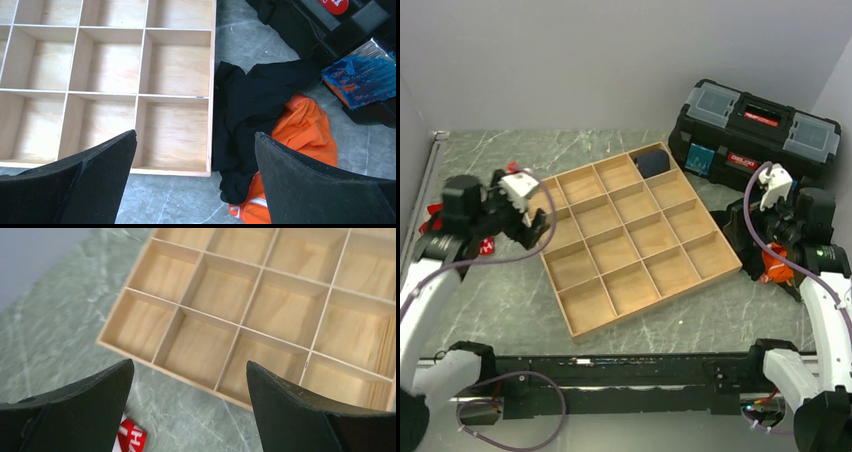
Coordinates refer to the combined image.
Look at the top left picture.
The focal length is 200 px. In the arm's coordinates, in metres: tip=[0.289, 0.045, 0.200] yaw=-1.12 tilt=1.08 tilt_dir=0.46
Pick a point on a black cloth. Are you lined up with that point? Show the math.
Black cloth: pixel (251, 102)
Going straight down, the gripper lands at: (201, 146)
Error right in the picture ~ 0.071 m
Error up in the picture ~ 0.055 m
Picture right, in the arm's axes = (cos(yaw), sin(yaw)) = (cos(-1.12), sin(-1.12)) = (0.436, -0.900)
Picture up, in the arm's axes = (-sin(yaw), cos(yaw)) = (0.900, 0.436)
Move = error right * picture right + error up * picture up = 0.071 * (0.436, -0.900) + 0.055 * (0.900, 0.436) = (0.080, -0.040) m
Target = tip + move = (0.289, 0.045) + (0.080, -0.040) = (0.369, 0.005) m
Distance to move = sqrt(0.080**2 + (-0.040)**2) = 0.089 m
Lined up (within 0.02 m)? 0.089 >= 0.02, so no
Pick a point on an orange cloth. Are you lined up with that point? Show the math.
Orange cloth: pixel (303, 131)
Going straight down, the gripper lands at: (201, 146)
Error right in the picture ~ 0.151 m
Error up in the picture ~ 0.020 m
Picture right, in the arm's axes = (cos(yaw), sin(yaw)) = (cos(-1.12), sin(-1.12)) = (0.436, -0.900)
Picture up, in the arm's axes = (-sin(yaw), cos(yaw)) = (0.900, 0.436)
Move = error right * picture right + error up * picture up = 0.151 * (0.436, -0.900) + 0.020 * (0.900, 0.436) = (0.084, -0.127) m
Target = tip + move = (0.289, 0.045) + (0.084, -0.127) = (0.373, -0.082) m
Distance to move = sqrt(0.084**2 + (-0.127)**2) = 0.152 m
Lined up (within 0.02 m)? 0.152 >= 0.02, so no
